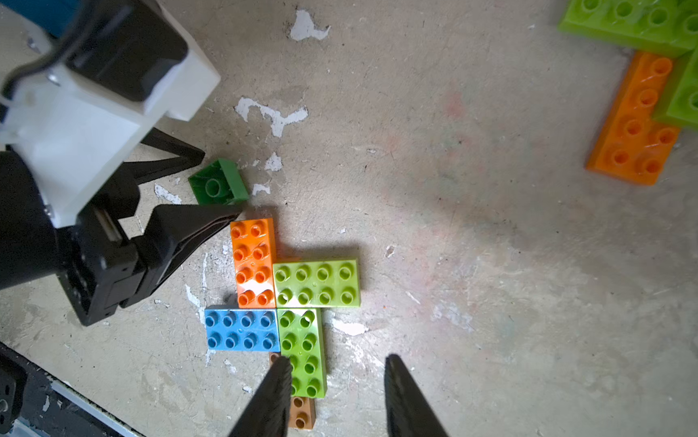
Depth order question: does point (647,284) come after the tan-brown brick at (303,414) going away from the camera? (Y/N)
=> N
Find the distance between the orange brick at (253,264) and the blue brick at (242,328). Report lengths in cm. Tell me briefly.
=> The distance is about 5.0 centimeters.
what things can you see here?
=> there are toy building bricks in several colours and parts of a black and white robot gripper.
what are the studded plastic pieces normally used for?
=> building things in play
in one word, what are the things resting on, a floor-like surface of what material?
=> concrete
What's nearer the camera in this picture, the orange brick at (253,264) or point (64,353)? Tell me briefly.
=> I'd say the orange brick at (253,264).
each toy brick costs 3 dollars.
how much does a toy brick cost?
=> each toy brick costs 3 dollars.
